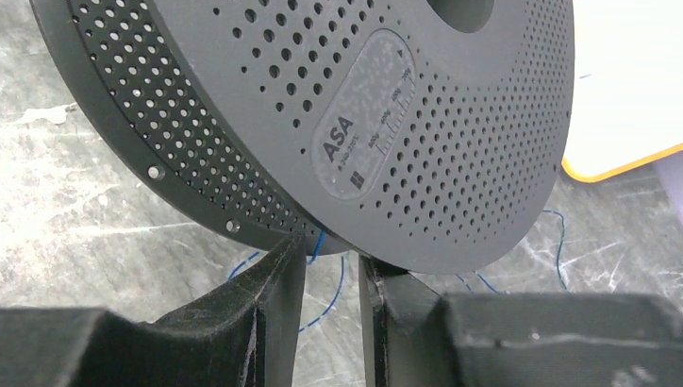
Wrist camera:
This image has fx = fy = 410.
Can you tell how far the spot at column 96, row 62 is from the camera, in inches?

4.4 inches.

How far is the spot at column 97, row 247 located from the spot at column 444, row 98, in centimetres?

31.8 centimetres.

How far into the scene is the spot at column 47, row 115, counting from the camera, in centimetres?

33.3 centimetres.

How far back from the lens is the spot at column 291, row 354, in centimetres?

11.7 centimetres.

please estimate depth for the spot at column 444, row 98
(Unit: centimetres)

11.1 centimetres.

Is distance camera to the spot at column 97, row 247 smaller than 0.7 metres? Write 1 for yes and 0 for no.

1

